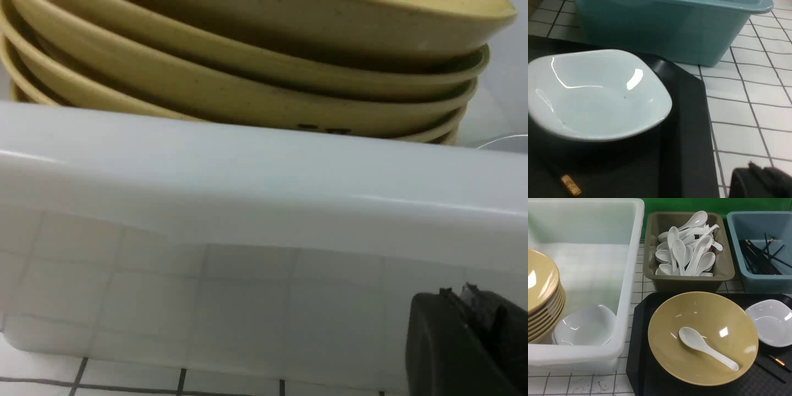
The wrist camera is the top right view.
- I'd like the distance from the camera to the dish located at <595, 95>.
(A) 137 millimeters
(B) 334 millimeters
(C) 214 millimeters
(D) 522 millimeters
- B
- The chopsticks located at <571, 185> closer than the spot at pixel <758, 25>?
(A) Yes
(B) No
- A
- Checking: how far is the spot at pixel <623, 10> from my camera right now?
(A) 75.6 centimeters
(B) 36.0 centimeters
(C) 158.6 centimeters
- B
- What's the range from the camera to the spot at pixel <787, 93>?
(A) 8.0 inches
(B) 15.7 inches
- B
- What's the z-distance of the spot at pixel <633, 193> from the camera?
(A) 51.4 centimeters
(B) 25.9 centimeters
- B
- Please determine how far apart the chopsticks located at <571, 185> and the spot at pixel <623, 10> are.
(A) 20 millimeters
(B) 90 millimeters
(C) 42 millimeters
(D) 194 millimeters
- D
